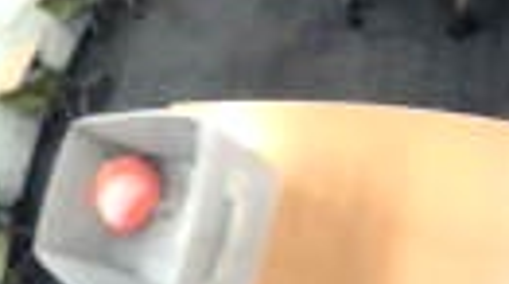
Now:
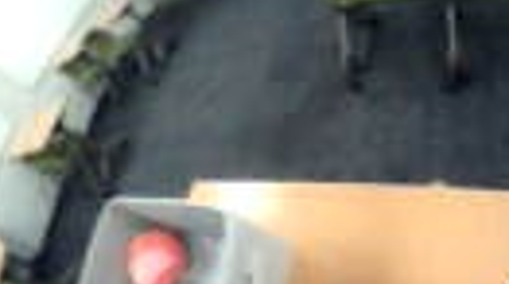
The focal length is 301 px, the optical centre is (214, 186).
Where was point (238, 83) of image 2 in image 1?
[229, 17]
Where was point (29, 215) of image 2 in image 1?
[7, 158]
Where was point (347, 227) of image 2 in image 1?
[346, 152]
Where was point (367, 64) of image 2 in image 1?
[368, 1]
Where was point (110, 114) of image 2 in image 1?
[92, 52]
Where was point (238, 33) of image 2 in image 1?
out of view
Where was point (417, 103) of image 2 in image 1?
[418, 46]
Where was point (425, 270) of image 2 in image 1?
[436, 206]
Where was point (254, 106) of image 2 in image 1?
[244, 41]
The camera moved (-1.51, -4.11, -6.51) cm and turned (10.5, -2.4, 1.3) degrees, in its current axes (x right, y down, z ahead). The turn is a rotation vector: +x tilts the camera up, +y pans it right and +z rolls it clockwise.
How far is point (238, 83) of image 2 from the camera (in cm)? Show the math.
Match in image 1: (229, 17)
Lens distortion: too large to triangulate
Depth ≈ 195.0 cm
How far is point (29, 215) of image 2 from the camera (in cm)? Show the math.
Match in image 1: (7, 158)
Lens distortion: too large to triangulate
Depth ≈ 249.4 cm
